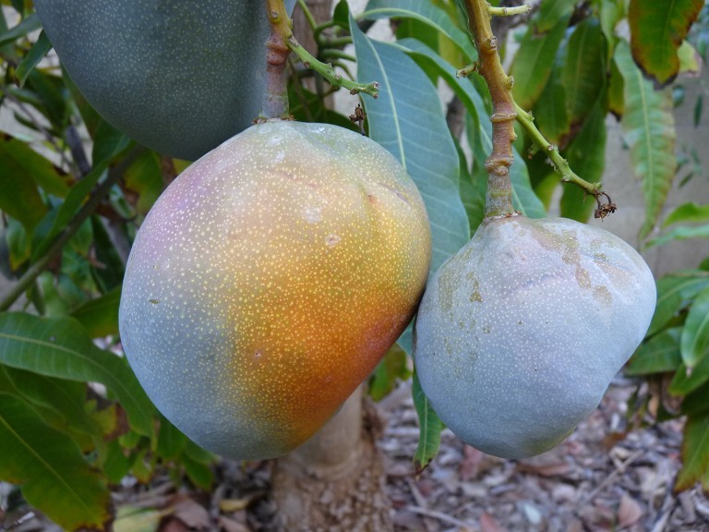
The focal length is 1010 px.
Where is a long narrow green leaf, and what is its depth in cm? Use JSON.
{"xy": [415, 138], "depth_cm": 38.5}
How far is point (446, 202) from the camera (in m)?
0.371
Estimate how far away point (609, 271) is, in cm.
29.5
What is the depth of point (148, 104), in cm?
33.2
